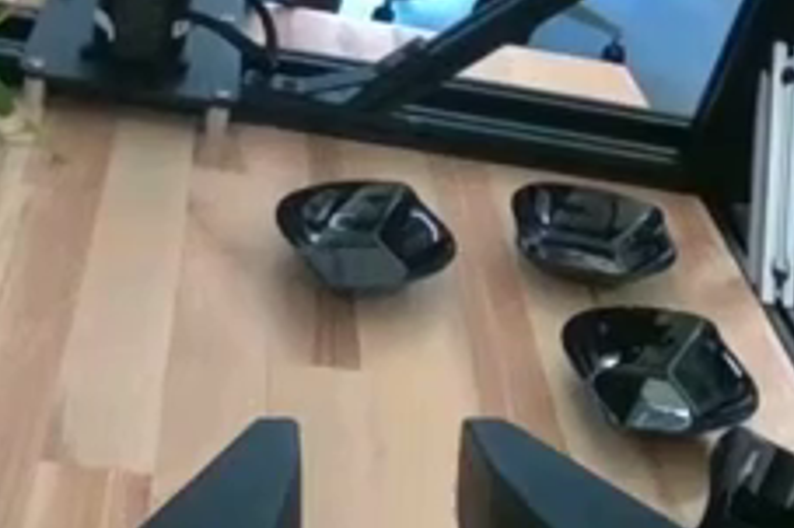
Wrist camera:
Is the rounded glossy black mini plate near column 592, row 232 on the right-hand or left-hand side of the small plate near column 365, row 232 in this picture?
right

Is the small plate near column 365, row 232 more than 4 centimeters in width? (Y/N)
Y

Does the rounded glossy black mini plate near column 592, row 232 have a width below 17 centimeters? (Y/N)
Y

